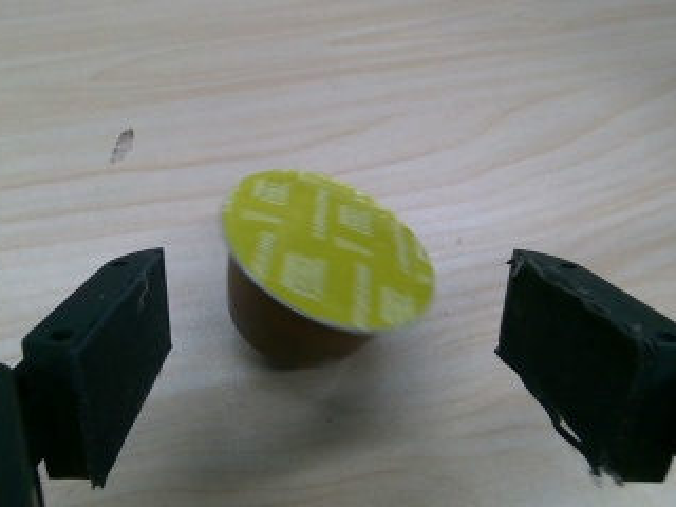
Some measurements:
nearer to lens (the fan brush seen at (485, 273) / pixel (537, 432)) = Not visible
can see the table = Yes
